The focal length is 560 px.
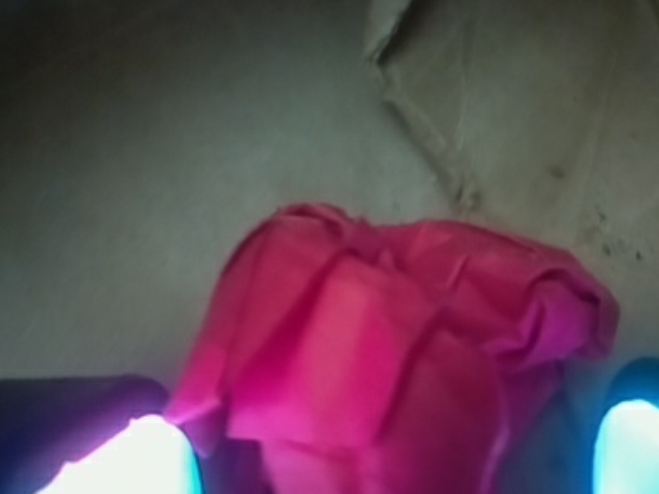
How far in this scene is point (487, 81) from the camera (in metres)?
0.10

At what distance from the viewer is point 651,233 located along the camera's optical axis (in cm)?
9.7

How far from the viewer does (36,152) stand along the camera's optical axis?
0.334 ft

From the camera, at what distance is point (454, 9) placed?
0.10 m

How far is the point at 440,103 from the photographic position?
97 millimetres

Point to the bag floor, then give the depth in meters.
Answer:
(115, 174), 0.102 meters

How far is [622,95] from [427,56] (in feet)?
0.12

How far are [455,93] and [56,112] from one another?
0.07 m

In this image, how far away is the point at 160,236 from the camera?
10.1cm

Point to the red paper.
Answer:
(385,393)

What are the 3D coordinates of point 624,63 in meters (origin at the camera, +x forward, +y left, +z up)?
(0.097, -0.055, 0.034)

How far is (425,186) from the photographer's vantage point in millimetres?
99

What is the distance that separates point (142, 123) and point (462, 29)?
6.1 centimetres

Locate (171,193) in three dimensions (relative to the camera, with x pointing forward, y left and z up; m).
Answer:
(0.102, 0.029, 0.010)

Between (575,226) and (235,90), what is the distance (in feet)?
0.22

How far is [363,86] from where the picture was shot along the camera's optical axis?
0.10m
